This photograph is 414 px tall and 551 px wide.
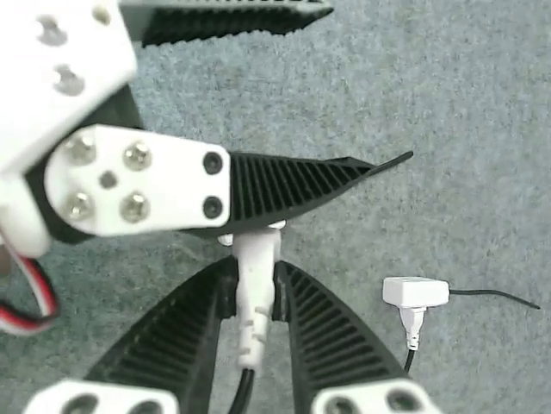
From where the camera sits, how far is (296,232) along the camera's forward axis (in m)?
0.31

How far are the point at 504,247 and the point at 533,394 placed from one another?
15.6 centimetres

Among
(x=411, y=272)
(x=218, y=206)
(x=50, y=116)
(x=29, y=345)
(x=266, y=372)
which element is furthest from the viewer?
(x=411, y=272)

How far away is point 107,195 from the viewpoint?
0.07 metres

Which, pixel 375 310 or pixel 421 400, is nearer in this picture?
pixel 421 400

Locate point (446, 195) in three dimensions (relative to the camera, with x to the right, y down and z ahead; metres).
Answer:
(0.147, -0.011, 0.352)

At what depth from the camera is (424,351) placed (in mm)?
347

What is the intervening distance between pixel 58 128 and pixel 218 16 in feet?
0.19

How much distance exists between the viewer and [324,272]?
314mm

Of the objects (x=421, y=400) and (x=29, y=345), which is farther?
(x=29, y=345)

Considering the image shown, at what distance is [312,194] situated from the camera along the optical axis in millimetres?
112

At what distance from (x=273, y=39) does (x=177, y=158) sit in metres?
0.25

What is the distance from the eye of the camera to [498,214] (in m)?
0.37

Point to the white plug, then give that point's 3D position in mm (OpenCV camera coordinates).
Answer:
[256, 289], at (-9, 26, 122)

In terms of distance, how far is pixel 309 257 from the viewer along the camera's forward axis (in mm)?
309

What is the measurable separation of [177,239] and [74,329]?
0.09 metres

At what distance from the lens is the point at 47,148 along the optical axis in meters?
0.07

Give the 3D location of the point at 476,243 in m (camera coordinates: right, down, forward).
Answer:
(0.179, 0.033, 0.364)
